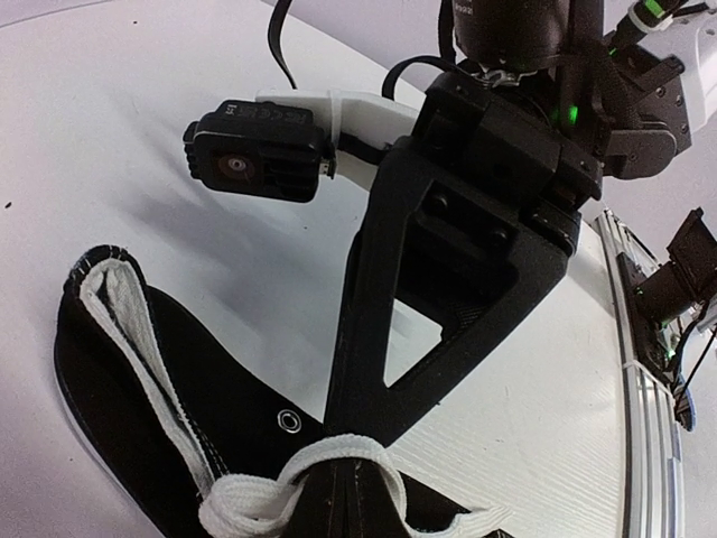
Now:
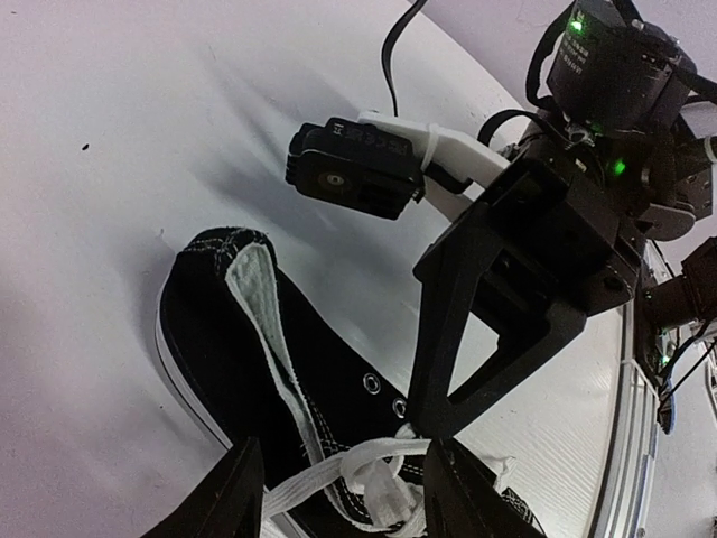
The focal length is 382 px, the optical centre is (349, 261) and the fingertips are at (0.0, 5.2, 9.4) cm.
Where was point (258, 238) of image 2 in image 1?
[115, 253]
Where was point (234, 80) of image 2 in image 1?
[155, 125]
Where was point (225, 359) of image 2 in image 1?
[113, 398]
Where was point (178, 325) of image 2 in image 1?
[67, 364]
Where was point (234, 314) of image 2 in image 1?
[101, 339]
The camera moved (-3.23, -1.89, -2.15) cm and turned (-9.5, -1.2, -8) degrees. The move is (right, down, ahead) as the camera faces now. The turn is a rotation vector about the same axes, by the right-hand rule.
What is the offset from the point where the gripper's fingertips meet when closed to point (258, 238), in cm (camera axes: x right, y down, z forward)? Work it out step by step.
Match in image 1: (115, 253)
Lens distortion: too large to triangulate
Depth ≈ 11.2 cm
Right of the camera = (x - centre x) * depth / focal length = (258 - 349) * 11.2 / 382 = -2.7 cm
Down from the camera = (y - centre y) * depth / focal length = (238 - 261) * 11.2 / 382 = -0.7 cm
Offset = (right, down, depth) - fingertips = (-2.7, -0.7, 11.2) - (0.0, 5.2, 9.4) = (-2.7, -5.9, 1.8) cm
If I closed now, would that point be between the fingertips? no
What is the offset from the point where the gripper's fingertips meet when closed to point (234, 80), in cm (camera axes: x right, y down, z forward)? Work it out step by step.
Match in image 1: (155, 125)
Lens distortion: too large to triangulate
Depth ≈ 23.2 cm
Right of the camera ≈ -7.8 cm
Down from the camera ≈ -12.4 cm
Offset = (right, down, depth) - fingertips = (-7.8, -12.4, 23.2) - (0.0, 5.2, 9.4) = (-7.8, -17.6, 13.8) cm
If I closed now, would that point be between the fingertips? no
